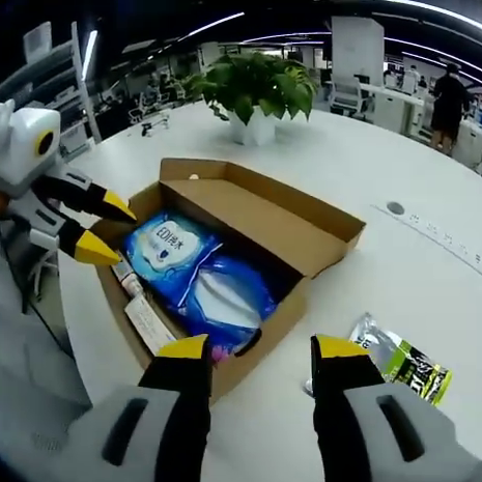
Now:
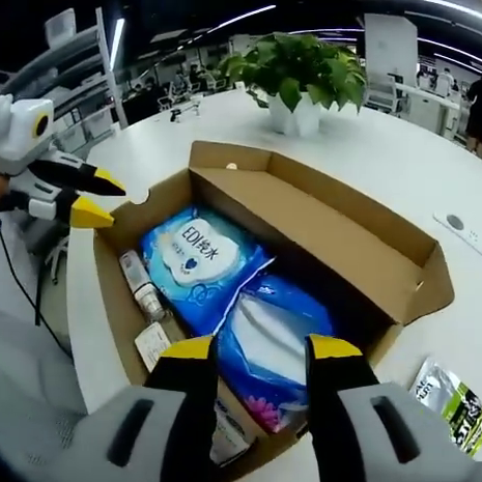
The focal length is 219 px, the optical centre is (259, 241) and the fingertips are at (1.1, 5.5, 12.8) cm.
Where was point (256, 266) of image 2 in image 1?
[210, 249]
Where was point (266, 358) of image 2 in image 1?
[219, 312]
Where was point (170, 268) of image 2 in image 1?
[148, 260]
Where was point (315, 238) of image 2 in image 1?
[254, 227]
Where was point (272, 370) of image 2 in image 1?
[223, 321]
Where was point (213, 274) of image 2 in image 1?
[180, 259]
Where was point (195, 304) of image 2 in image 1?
[168, 282]
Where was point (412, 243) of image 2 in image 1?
[340, 225]
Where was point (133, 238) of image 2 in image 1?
[118, 240]
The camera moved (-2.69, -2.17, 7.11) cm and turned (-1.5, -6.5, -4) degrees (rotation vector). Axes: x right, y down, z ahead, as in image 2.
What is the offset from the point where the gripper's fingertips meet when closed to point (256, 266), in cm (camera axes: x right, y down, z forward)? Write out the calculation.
Same point in image 1: (210, 249)
Lens distortion: small
Corrected for the turn = (210, 249) rotated by (1.5, 6.5, 4) degrees = (235, 241)
Shift in y = 241 - 266 = -25 px
Pixels from centre = 241 - 241 = 0 px
Depth = (focal length * move down - pixels from centre * move ahead) / shift = (219 * (-2.17) - 0 * 7.11) / (-25) = (-475.23 - 0) / (-25) = -475.23 / (-25) = 19.0 cm
Right of the camera = (x - centre x) * depth / focal length = (256 - 259) * 19.0 / 219 = -0.3 cm
Down from the camera = (y - centre y) * depth / focal length = (266 - 241) * 19.0 / 219 = 2.2 cm
Offset = (right, down, depth) - fingertips = (-0.3, 2.2, 19.0) - (1.1, 5.5, 12.8) = (-1.4, -3.3, 6.2) cm
Between the fingers? no
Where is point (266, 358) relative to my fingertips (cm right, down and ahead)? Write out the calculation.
Same point in image 1: (219, 312)
Lens distortion: too large to triangulate
Depth by eye ≈ 14.6 cm
Right of the camera ≈ 0.5 cm
Down from the camera ≈ 8.6 cm
Offset = (right, down, depth) - fingertips = (0.5, 8.6, 14.6) - (1.1, 5.5, 12.8) = (-0.6, 3.1, 1.8) cm
Between the fingers? no
